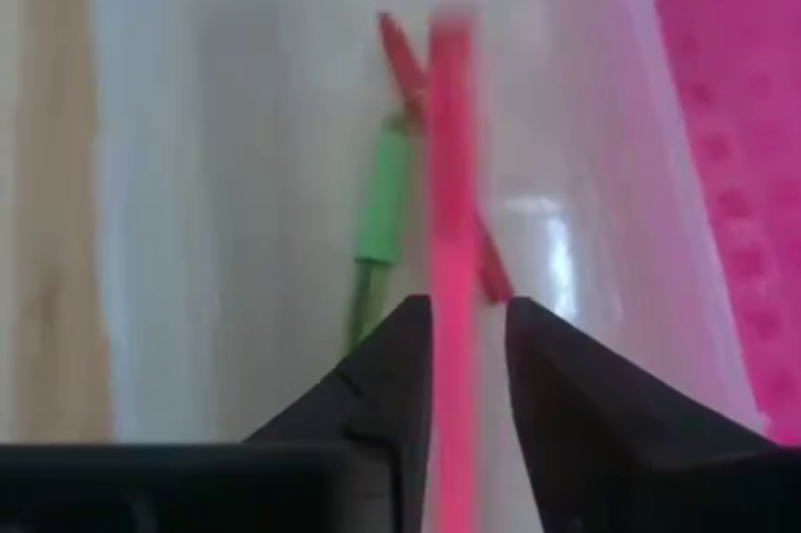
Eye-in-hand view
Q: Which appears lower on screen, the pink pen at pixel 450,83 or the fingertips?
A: the fingertips
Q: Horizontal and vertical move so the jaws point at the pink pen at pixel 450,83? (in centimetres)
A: left by 0.0 / up by 3.1
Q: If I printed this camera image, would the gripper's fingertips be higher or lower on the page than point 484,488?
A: higher
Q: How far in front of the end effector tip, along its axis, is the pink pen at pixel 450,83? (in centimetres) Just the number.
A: 7.7
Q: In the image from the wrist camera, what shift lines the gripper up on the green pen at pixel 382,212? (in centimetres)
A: left by 1.8 / up by 0.0
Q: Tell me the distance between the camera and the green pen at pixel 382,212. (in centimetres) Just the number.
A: 16.1
